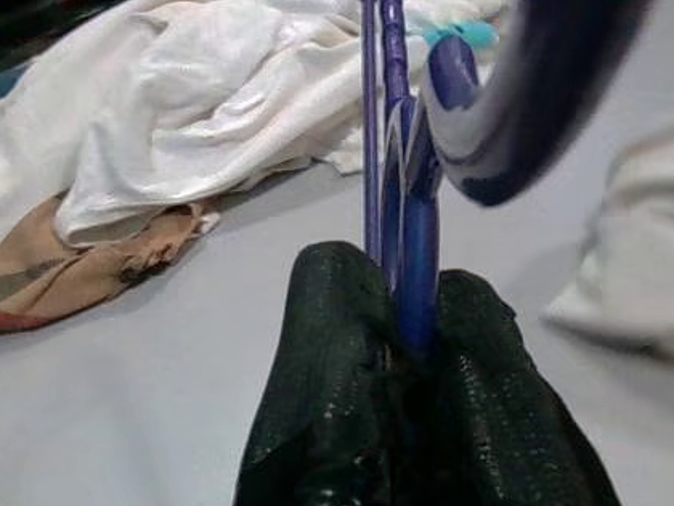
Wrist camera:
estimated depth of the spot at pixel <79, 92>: 43.0 cm.
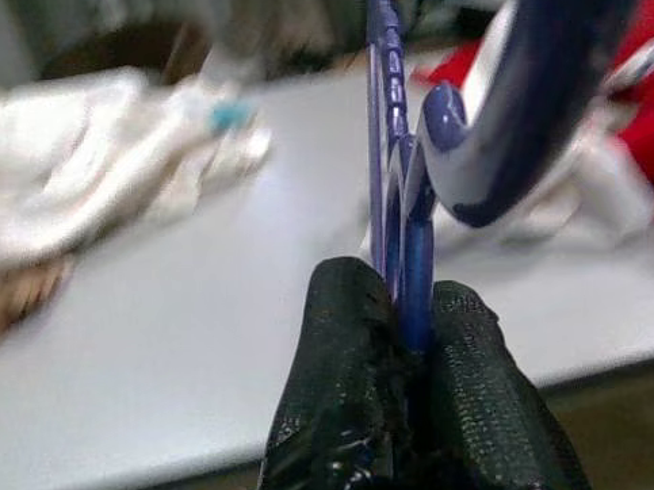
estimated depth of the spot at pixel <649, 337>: 26.2 cm.
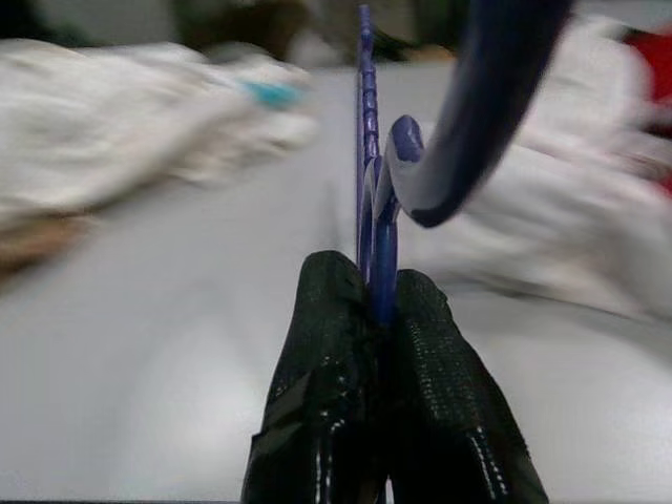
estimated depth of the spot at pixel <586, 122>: 34.3 cm.
